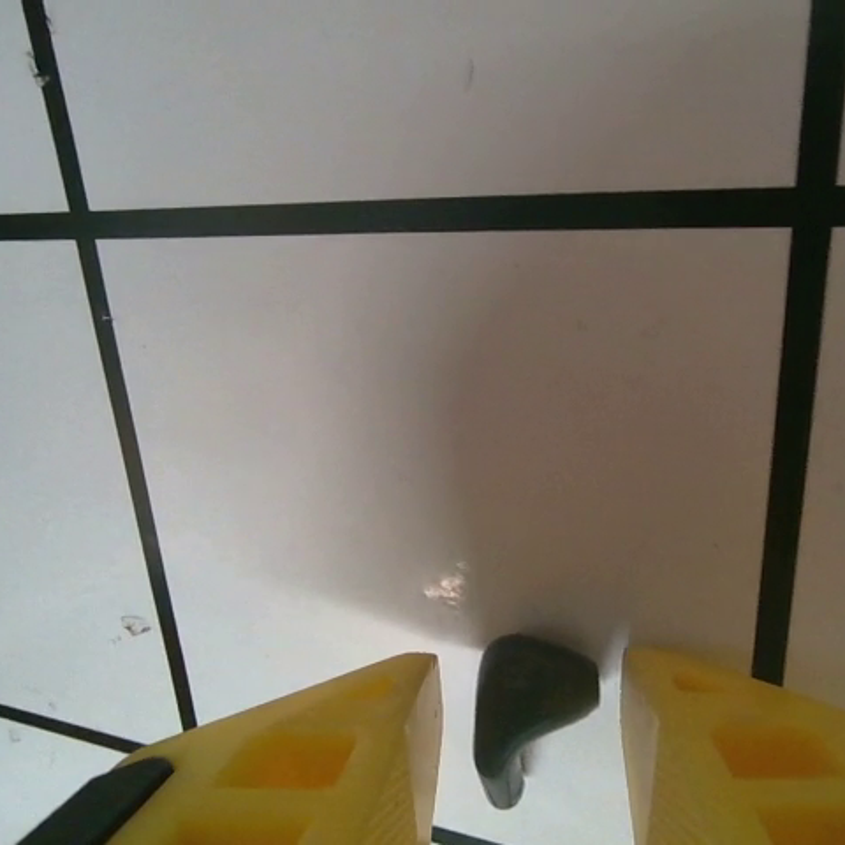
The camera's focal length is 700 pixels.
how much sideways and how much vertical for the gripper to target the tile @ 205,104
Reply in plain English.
4.2 centimeters to the left and 7.0 centimeters up, then it's aligned.
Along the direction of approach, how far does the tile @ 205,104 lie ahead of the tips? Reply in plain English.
About 3.0 centimeters, forward only.
